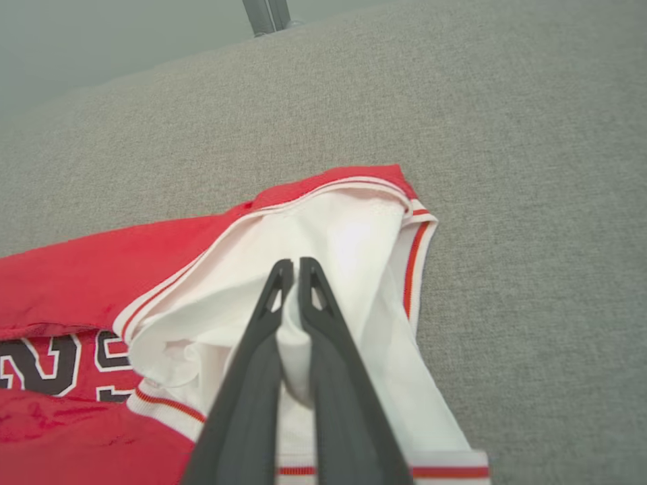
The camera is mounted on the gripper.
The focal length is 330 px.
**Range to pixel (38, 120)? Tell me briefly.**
Roughly 35.0 cm.

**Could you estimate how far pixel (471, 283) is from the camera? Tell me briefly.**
Maybe 17.1 cm.

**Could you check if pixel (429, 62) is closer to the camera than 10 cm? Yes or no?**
no

